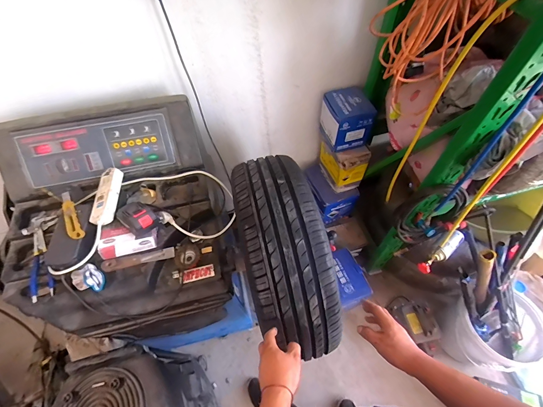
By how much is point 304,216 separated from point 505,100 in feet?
1.695

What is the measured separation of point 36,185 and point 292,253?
2.612ft

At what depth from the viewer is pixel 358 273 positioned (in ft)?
4.200

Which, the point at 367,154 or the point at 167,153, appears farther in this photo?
the point at 367,154

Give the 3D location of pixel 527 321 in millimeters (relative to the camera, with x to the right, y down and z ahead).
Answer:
(1046, 481, 1107)

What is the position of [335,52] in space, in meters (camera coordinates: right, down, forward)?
(0.246, -0.578, 1.041)

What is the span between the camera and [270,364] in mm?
490

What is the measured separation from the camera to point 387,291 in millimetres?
1464

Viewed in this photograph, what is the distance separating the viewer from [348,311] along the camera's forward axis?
134.1cm

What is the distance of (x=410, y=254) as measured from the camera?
1.270 meters

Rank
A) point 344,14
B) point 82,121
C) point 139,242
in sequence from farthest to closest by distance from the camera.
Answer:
point 344,14, point 82,121, point 139,242

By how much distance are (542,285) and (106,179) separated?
193.4 centimetres

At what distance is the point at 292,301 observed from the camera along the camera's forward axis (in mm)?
640

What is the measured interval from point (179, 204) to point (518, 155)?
908 mm

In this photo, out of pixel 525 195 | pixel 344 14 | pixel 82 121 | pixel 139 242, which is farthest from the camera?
pixel 525 195

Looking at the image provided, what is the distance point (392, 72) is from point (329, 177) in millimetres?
680

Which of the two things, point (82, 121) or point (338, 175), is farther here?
point (338, 175)

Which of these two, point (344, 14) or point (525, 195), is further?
point (525, 195)

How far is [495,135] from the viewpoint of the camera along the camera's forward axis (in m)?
0.667

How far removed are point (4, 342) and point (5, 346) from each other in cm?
2.4

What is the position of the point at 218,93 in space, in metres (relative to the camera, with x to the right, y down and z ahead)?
(-0.197, -0.406, 1.000)

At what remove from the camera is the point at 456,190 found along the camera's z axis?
820mm

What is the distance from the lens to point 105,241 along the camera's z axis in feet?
2.343
